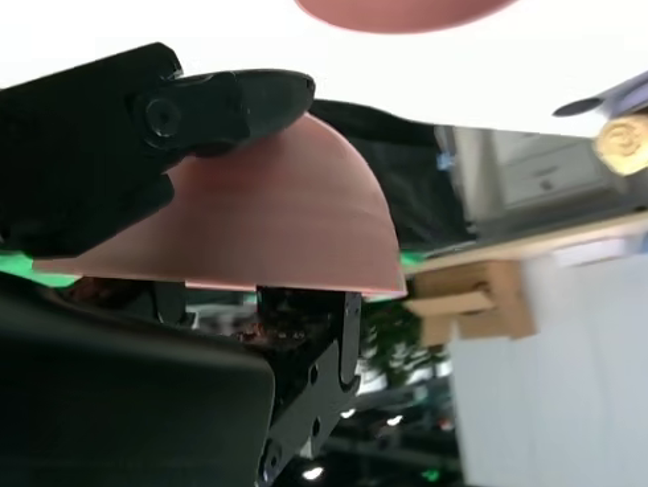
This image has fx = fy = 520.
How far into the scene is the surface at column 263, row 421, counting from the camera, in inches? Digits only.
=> 3.4
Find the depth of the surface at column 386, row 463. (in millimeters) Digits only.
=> 4330
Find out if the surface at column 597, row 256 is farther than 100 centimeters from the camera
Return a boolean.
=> true
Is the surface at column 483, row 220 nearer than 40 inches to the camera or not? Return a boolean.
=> false
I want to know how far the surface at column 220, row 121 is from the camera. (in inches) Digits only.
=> 3.6
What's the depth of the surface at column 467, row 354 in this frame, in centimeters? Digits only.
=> 230.0
